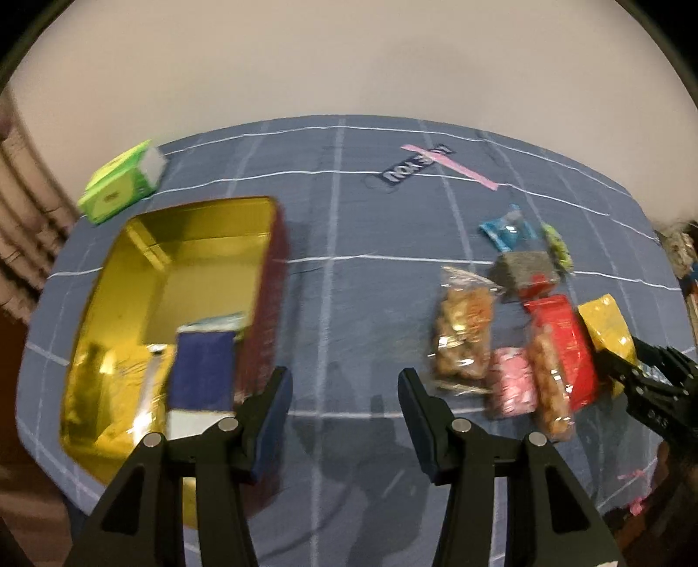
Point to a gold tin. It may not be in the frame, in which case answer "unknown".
(144, 279)

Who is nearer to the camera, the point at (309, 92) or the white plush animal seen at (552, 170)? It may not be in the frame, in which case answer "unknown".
unknown

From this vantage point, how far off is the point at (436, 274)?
0.214 meters

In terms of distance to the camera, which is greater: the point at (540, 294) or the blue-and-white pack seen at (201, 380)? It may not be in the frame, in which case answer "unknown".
the point at (540, 294)

